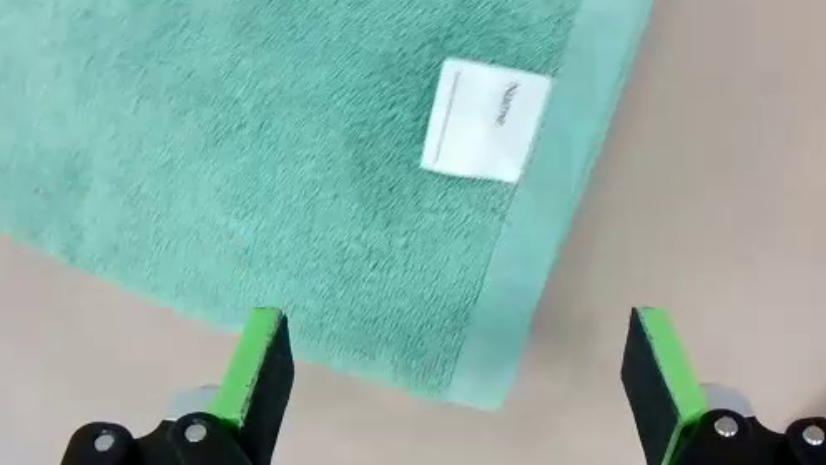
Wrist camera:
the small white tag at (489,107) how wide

1.3 in

